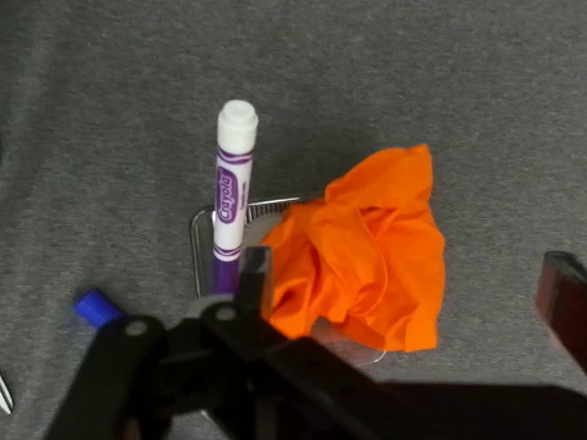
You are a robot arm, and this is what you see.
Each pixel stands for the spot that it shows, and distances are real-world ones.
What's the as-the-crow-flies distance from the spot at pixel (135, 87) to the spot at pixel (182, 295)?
134mm
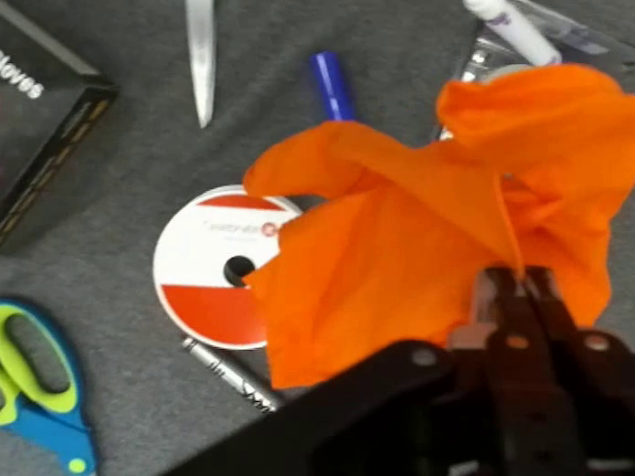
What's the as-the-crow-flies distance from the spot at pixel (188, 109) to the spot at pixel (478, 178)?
284mm
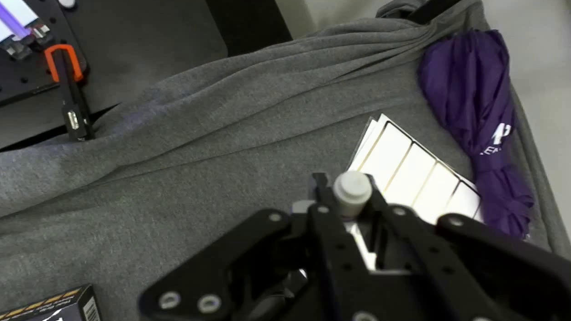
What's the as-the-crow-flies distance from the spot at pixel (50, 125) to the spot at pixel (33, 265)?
153mm
